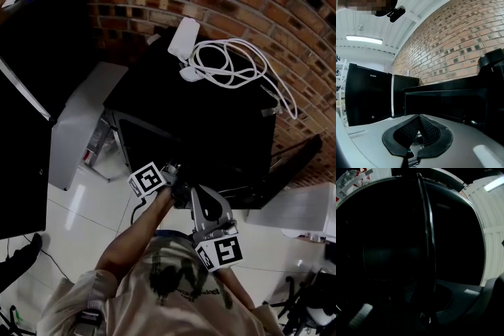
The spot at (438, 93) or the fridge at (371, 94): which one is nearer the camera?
spot at (438, 93)
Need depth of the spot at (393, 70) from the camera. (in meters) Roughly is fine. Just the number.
2.25
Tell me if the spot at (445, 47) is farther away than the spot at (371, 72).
Yes
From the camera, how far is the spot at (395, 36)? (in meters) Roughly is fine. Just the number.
1.69
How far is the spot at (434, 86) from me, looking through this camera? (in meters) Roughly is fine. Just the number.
0.15
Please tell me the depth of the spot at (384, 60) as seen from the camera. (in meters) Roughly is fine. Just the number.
2.49
